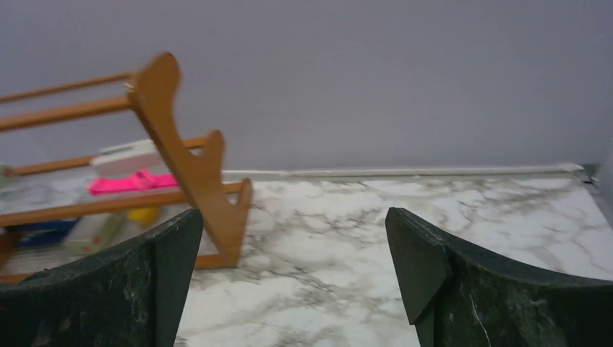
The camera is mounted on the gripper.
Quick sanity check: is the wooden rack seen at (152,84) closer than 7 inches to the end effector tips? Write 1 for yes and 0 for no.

0

